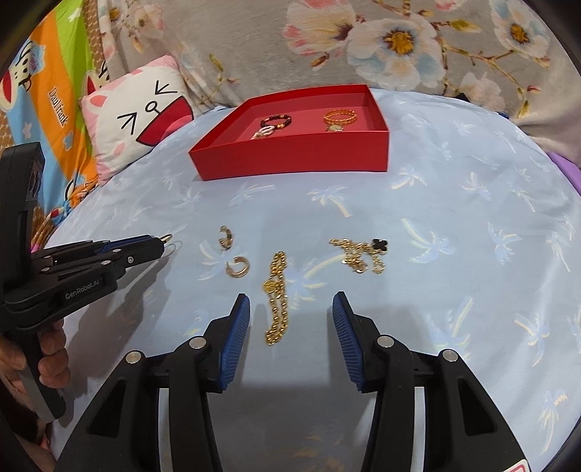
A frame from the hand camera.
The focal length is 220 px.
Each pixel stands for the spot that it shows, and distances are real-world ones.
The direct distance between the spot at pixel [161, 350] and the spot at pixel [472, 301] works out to 0.220 m.
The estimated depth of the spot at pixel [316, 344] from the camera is 0.121 m.
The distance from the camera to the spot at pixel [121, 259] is 0.121 m.
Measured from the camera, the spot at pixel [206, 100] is 0.585 m away.
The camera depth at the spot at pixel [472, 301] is 0.112 m.
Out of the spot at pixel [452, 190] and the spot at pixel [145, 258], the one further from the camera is the spot at pixel [452, 190].
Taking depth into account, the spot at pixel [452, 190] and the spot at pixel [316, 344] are 0.204 m apart.
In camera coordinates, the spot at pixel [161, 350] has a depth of 0.130 m.
